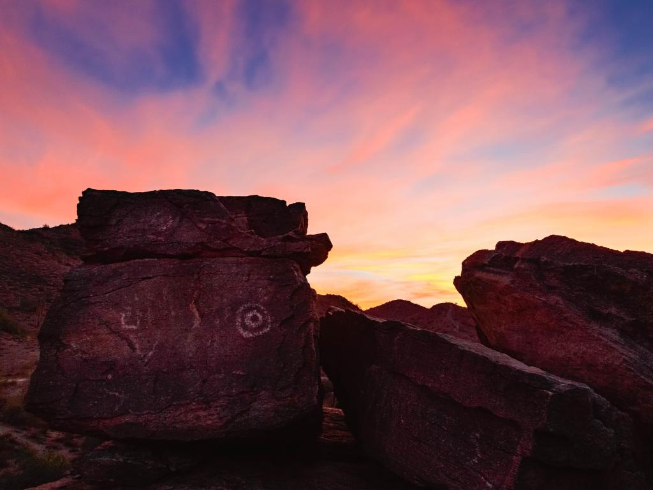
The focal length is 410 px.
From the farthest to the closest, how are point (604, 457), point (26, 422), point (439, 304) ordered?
1. point (439, 304)
2. point (26, 422)
3. point (604, 457)

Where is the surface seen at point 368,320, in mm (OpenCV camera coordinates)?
(976, 1740, 9359)

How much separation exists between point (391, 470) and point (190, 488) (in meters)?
3.68

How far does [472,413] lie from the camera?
7.07 m

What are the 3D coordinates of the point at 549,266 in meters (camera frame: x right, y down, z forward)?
(5.20, 0.50, 9.48)

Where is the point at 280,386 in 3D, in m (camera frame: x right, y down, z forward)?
(-0.84, 2.58, 7.43)

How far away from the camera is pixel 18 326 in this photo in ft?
97.7

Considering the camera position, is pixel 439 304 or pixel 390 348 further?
pixel 439 304

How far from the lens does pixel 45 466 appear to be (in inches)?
480

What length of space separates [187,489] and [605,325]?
29.2 feet

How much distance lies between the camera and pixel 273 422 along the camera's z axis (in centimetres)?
723

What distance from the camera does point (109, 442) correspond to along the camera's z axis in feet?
26.0

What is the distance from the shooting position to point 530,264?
9.73 meters

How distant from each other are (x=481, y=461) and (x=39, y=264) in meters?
49.4

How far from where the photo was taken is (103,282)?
820 centimetres

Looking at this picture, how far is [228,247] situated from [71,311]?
10.7 ft

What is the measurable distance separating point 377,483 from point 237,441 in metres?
2.81

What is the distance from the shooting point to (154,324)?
309 inches

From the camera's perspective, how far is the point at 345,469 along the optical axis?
824 centimetres

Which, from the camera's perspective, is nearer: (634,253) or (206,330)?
(206,330)

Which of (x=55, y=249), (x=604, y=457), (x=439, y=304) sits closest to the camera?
(x=604, y=457)

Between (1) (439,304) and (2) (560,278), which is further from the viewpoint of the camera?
(1) (439,304)

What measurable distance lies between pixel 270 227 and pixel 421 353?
4.40 m
